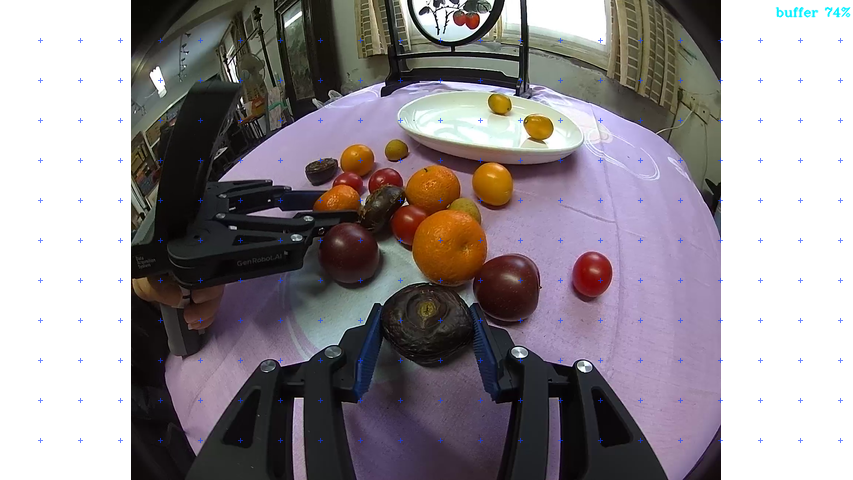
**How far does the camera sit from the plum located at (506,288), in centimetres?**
I'd say 10.7 centimeters.

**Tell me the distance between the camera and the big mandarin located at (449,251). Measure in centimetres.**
It's 12.2 centimeters away.

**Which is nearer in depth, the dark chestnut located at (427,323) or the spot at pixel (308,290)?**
It looks like the dark chestnut located at (427,323) is nearer.

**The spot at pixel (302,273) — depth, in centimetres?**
I'd estimate 16.0 centimeters.

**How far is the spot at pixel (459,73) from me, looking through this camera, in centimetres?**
Close to 41.9 centimeters.

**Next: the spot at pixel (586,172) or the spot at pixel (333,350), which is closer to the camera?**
Closer: the spot at pixel (333,350)

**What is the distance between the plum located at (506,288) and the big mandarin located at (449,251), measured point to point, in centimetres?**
Roughly 3.6 centimeters in a straight line.

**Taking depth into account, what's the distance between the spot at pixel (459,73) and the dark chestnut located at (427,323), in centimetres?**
Around 56.3 centimeters.

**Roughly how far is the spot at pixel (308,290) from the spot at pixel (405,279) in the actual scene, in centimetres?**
Approximately 7.4 centimeters.

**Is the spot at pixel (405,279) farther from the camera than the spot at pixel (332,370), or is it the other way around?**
the spot at pixel (405,279)

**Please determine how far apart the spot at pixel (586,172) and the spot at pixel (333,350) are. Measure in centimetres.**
approx 29.4 centimeters

